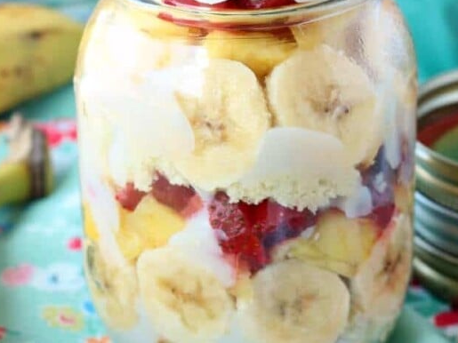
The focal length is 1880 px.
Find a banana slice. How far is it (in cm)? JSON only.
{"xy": [223, 124], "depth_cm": 43.9}
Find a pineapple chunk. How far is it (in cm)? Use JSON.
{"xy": [335, 243], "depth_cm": 45.2}
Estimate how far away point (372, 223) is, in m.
0.458
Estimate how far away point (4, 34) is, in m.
0.605
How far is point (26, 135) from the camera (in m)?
0.572
